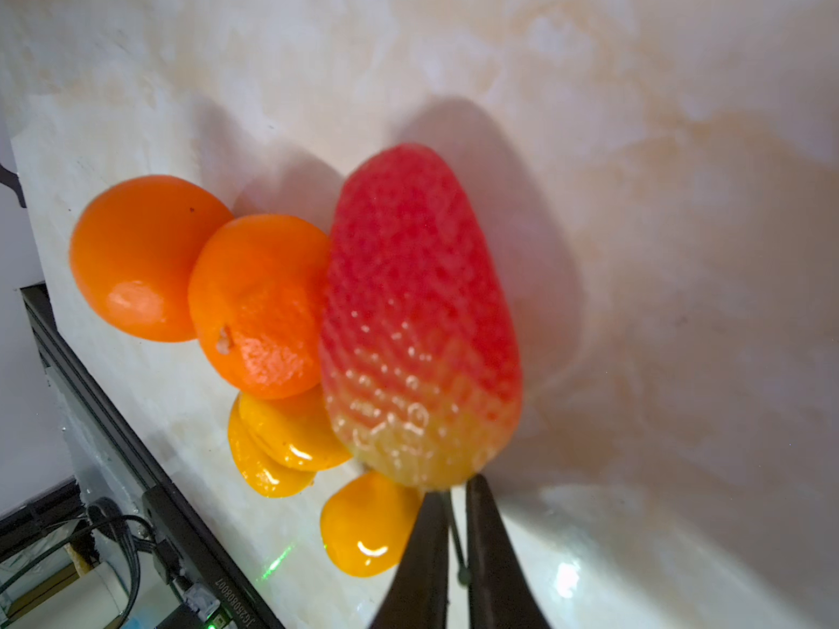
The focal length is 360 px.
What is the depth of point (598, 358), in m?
0.071
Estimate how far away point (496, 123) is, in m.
0.068
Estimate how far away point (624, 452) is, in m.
0.074
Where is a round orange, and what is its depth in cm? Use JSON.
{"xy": [145, 226], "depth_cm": 9.0}
